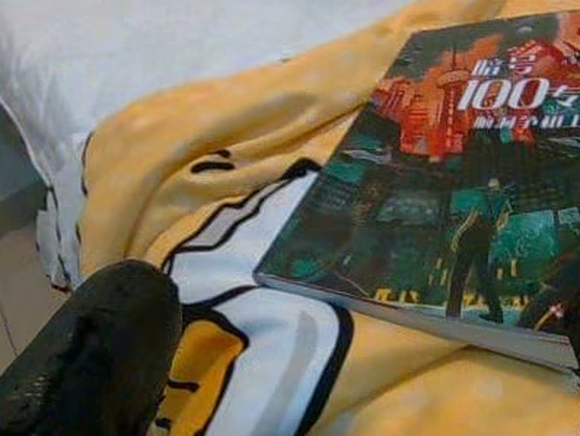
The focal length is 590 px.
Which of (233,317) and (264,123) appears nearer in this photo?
(233,317)

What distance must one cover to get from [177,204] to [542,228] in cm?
21.9

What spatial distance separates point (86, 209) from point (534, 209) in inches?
12.58

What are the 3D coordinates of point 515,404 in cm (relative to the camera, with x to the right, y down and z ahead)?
(7.8, 6.5, 19.9)

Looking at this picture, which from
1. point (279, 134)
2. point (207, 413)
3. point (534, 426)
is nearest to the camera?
point (534, 426)

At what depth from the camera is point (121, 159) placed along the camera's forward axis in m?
0.411

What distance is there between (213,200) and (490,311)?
0.637 ft

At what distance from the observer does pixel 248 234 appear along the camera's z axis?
30.4 cm

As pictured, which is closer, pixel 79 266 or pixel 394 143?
pixel 394 143

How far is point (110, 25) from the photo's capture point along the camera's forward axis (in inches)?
28.24

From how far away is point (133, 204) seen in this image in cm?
37.8

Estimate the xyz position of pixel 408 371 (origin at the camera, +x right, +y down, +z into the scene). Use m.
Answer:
(0.045, 0.058, 0.219)

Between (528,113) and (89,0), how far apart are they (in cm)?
70.7

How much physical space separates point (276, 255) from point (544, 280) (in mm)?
117

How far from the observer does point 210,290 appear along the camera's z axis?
0.932 feet

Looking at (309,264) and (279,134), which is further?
(279,134)

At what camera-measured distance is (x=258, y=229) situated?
0.301m

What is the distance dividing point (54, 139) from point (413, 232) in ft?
1.563

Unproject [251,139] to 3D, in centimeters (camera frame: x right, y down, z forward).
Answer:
(-2.3, -4.7, 36.0)

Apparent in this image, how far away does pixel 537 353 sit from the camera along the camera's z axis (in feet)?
0.656

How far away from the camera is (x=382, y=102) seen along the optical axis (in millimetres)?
327

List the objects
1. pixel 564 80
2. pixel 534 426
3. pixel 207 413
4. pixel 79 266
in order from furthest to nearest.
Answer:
pixel 79 266
pixel 564 80
pixel 207 413
pixel 534 426

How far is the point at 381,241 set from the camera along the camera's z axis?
0.825ft
